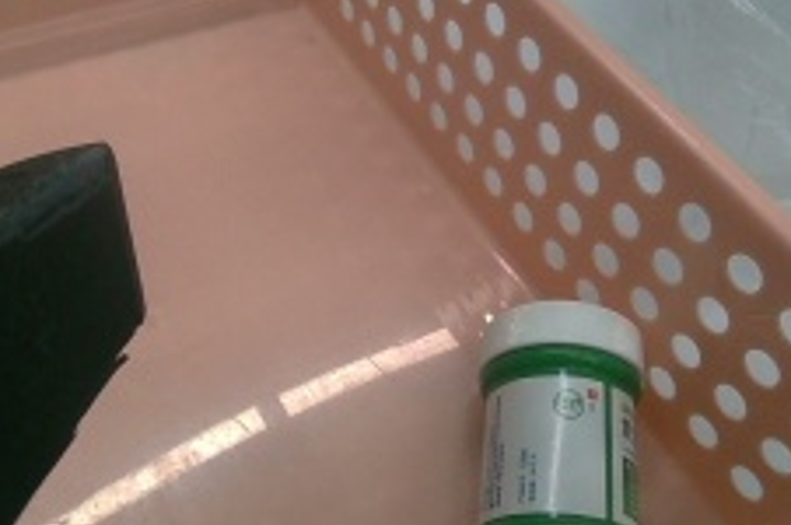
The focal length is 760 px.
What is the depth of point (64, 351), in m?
0.070
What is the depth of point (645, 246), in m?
0.179
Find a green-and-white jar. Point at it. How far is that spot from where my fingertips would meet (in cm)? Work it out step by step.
Where the fingertips would meet: at (510, 185), depth ≈ 10.8 cm
Green-and-white jar: at (561, 435), depth ≈ 16.1 cm
Ahead = object depth - fingertip depth = 16.1 - 10.8 = 5.3 cm
Right of the fingertips ≈ 1.3 cm
Down from the fingertips ≈ 5.1 cm
Total distance = √(ahead² + right² + down²) = √(5.3² + 1.3² + 5.1²) = 7.5 cm
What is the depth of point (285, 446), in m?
0.190
